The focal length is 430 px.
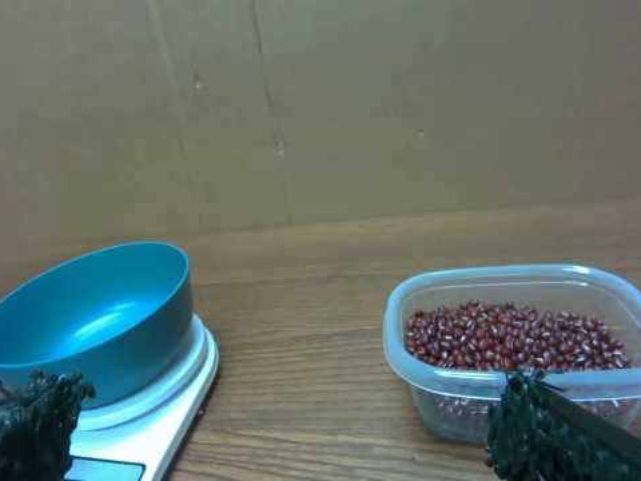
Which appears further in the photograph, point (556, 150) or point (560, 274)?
point (556, 150)

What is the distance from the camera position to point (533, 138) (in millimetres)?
560

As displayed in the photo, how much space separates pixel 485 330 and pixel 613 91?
1.315ft

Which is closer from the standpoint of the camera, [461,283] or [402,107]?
[461,283]

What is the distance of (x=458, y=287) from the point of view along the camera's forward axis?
336 mm

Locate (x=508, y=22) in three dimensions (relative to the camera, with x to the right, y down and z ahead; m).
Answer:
(0.216, -0.252, 0.511)

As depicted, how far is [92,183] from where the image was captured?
0.672 metres

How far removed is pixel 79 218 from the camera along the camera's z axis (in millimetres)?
706

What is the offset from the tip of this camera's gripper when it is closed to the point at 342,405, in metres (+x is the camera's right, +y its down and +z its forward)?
(0.023, 0.090, 0.235)

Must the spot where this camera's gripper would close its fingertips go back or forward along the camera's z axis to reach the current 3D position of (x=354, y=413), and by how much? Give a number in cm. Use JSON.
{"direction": "forward", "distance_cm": 22.5}

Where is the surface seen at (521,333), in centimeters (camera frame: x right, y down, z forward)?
(13.5, 6.3, 30.1)

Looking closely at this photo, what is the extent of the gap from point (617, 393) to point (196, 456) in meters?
0.261

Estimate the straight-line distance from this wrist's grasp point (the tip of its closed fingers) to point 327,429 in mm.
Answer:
239

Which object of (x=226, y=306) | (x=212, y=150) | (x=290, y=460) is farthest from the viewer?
(x=212, y=150)

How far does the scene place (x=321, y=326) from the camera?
420 millimetres

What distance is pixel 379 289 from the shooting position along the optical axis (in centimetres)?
46.3

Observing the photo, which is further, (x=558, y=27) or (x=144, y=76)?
(x=144, y=76)

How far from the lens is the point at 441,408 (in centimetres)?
26.2

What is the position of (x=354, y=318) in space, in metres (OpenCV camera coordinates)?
(0.032, 0.076, 0.423)

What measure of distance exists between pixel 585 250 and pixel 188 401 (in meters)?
0.421

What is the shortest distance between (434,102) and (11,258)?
28.42 inches

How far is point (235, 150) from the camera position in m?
0.618

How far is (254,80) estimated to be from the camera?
57.3 centimetres

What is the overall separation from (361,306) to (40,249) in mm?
610

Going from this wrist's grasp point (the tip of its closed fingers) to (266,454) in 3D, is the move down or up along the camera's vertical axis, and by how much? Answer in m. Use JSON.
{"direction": "down", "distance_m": 0.114}

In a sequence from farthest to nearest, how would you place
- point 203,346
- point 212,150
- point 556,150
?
1. point 212,150
2. point 556,150
3. point 203,346

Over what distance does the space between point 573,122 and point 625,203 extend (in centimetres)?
11.8
